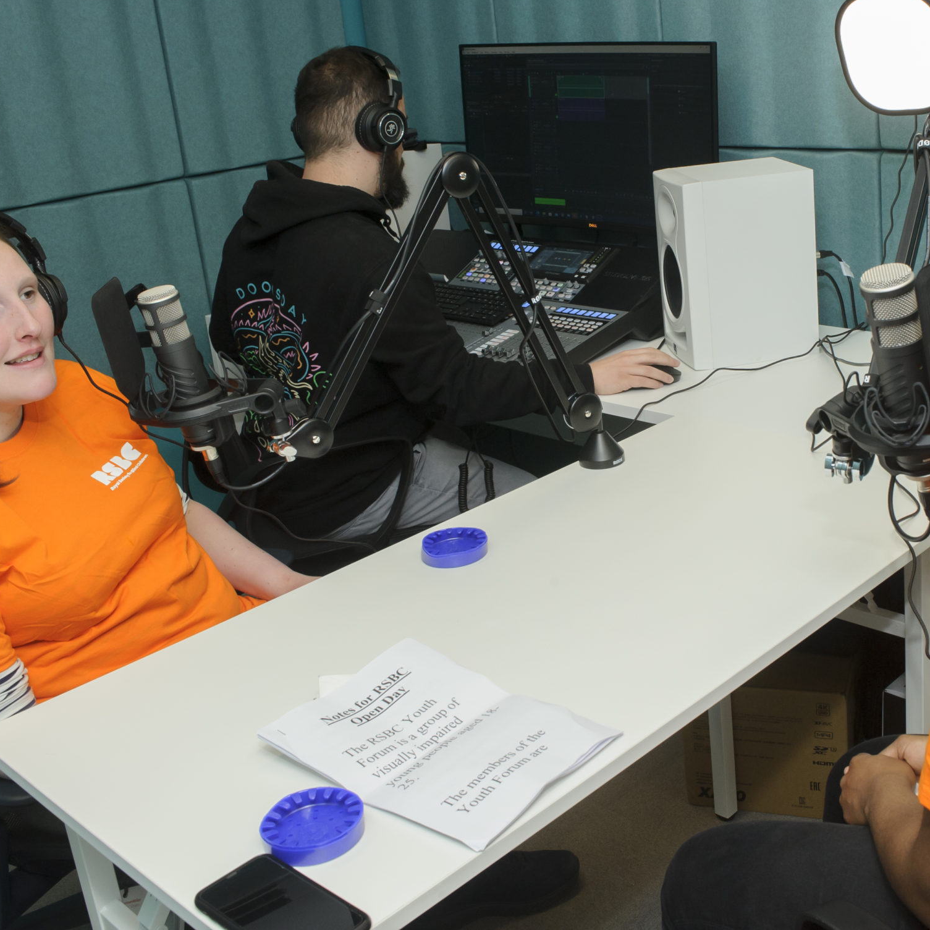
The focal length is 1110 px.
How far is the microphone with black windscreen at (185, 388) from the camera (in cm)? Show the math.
Edge pixels: (136, 299), (228, 484)
Real span parallel to the image plane ≈ 23.2 cm
Span in the image = √((228 − 136)² + (484 − 299)²) = 207 px
Depth = focal length × real span / span in the image = 1110 × 23.2 / 207 = 124.4 cm
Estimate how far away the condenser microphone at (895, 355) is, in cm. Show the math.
Edge pixels: (885, 263), (904, 423)
Real span parallel to the image plane ≈ 17.4 cm
Span in the image = √((904 − 885)² + (423 − 263)²) = 161 px
Depth = focal length × real span / span in the image = 1110 × 17.4 / 161 = 120.0 cm
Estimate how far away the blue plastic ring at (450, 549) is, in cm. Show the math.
Edge pixels: (421, 547), (487, 547)
Real span parallel to the image plane ≈ 9.0 cm
Span in the image = 487 − 421 = 66 px
Depth = focal length × real span / span in the image = 1110 × 9.0 / 66 = 151.4 cm
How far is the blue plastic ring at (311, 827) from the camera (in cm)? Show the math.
Edge pixels: (259, 827), (363, 827)
Real span parallel to the image plane ≈ 9.5 cm
Span in the image = 363 − 259 = 104 px
Depth = focal length × real span / span in the image = 1110 × 9.5 / 104 = 101.4 cm
